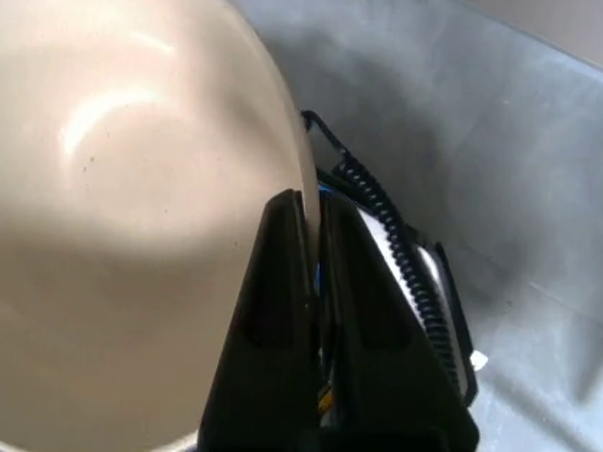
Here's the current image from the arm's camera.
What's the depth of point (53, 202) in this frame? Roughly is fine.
0.17 metres.

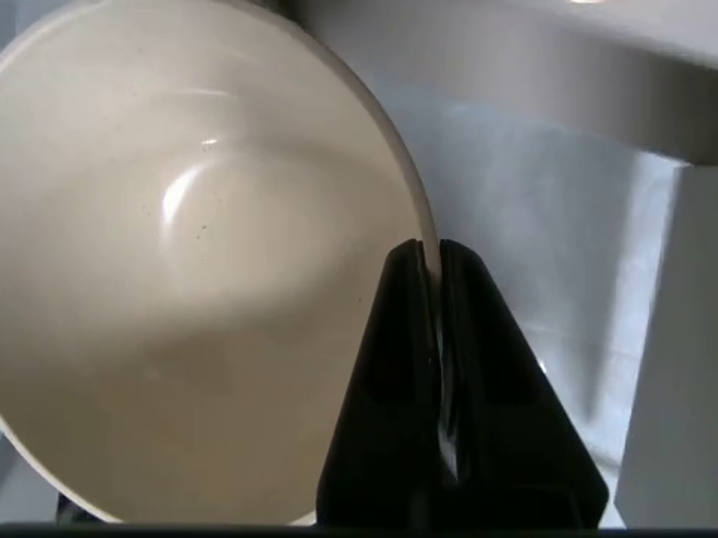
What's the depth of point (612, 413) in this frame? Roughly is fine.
0.67 metres.

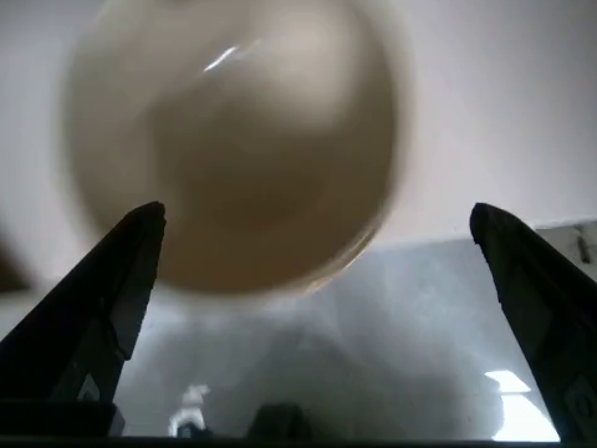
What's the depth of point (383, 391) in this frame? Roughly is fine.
0.63 metres.

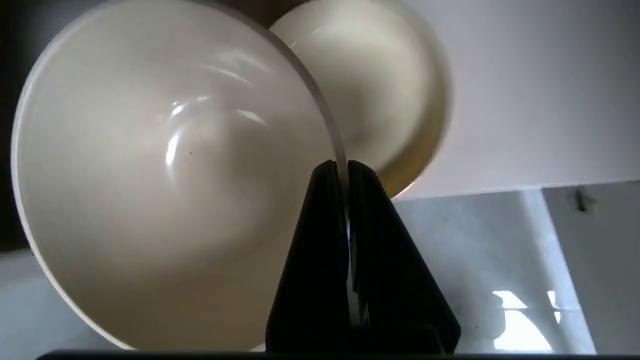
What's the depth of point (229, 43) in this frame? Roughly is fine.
0.15 metres.

